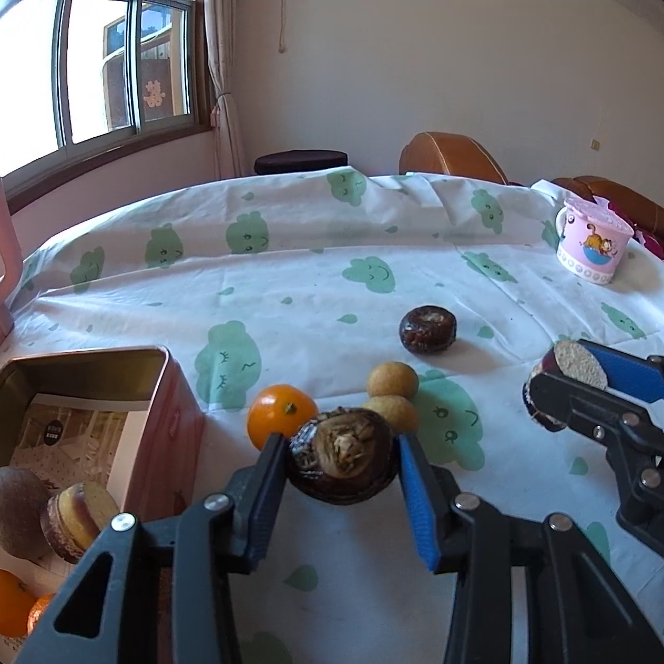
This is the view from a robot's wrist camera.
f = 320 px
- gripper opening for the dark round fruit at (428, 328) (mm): 36
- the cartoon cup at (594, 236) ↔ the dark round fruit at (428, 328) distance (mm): 280
